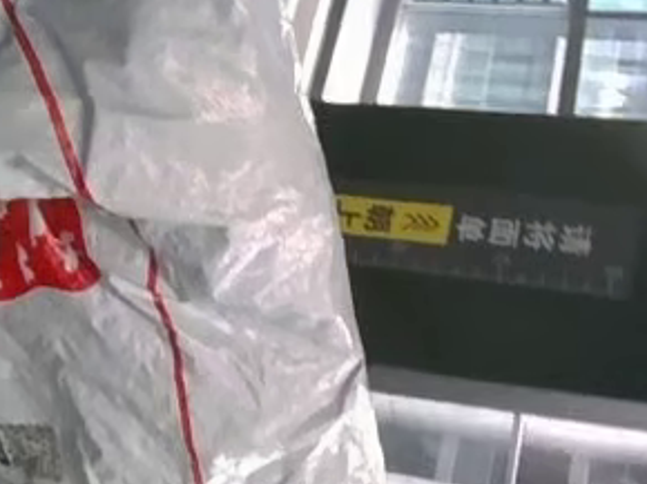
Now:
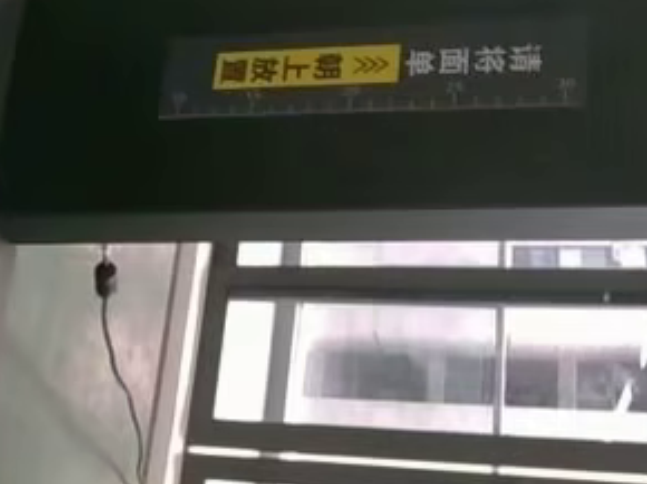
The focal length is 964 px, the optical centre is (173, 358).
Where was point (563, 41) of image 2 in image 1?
[614, 229]
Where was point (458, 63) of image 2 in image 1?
[508, 235]
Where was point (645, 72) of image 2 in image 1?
out of view
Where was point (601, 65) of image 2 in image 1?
out of view
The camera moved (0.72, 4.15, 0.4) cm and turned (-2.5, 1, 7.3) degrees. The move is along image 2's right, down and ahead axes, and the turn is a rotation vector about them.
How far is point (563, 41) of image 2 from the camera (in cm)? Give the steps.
Same point in image 1: (614, 229)
Lens distortion: small
Without the rotation = (614, 229) rotated by (2.5, -1, -7.3) degrees = (575, 133)
Parallax in y = 133 - 41 = 92 px
Pixels from centre = 133 - 358 = -225 px
Depth = (focal length * move down - pixels from centre * move ahead) / parallax = (964 * 4.15 - (-225) * 0.4) / 92 = (4000.6 - (-90)) / 92 = 4090.6 / 92 = 44.5 cm
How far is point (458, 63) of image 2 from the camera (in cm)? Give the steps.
Same point in image 1: (508, 235)
Lens distortion: small
Without the rotation = (508, 235) rotated by (2.5, -1, -7.3) degrees = (471, 152)
Parallax in y = 152 - 63 = 89 px
Pixels from centre = 152 - 358 = -206 px
Depth = (focal length * move down - pixels from centre * move ahead) / parallax = (964 * 4.15 - (-206) * 0.4) / 89 = (4000.6 - (-82.4)) / 89 = 4083 / 89 = 45.9 cm
